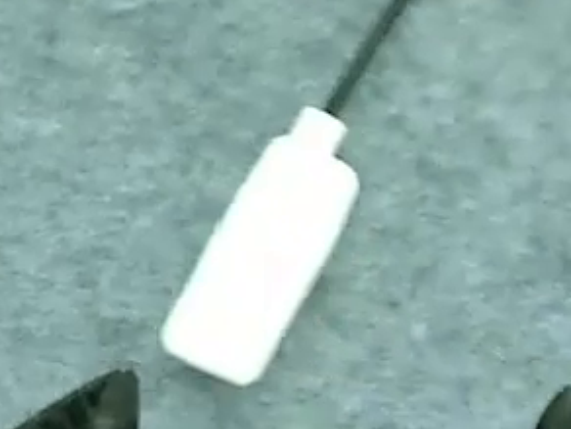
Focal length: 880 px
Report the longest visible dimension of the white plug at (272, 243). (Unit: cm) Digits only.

5.9

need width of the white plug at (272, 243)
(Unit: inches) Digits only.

0.9

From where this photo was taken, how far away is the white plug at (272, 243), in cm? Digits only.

17.7

